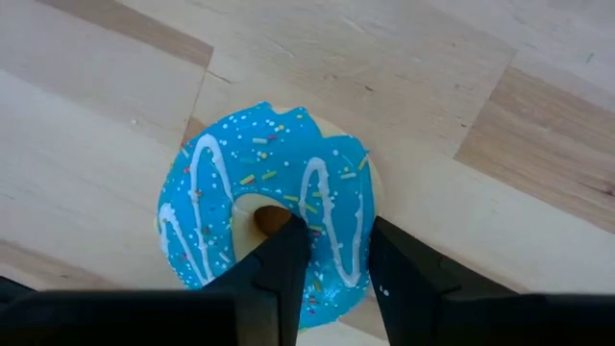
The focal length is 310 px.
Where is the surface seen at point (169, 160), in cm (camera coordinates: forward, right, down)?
(13.1, -5.8, -0.6)

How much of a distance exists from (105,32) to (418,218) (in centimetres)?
14.4

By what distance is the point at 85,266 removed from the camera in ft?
0.492

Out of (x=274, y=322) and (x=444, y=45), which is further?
(x=444, y=45)

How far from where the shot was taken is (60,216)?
144mm

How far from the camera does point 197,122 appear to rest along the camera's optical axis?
12.6cm

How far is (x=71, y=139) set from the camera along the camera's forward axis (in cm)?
13.3

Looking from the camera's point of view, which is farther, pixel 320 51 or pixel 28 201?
pixel 28 201

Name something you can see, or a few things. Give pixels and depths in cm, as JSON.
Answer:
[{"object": "blue-iced sprinkled doughnut", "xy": [267, 213], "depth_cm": 11.0}]

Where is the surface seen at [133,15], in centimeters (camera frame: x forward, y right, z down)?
(11.7, -6.6, -6.0)

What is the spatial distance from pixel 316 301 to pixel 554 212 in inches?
3.96

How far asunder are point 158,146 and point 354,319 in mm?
116

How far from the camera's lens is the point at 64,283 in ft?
0.504

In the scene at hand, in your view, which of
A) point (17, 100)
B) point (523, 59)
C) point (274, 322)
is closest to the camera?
point (274, 322)

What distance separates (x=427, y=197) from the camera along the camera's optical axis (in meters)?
0.125

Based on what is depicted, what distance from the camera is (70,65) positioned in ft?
0.408

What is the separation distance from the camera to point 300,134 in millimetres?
96

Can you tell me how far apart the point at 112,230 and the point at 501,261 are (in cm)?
17.2
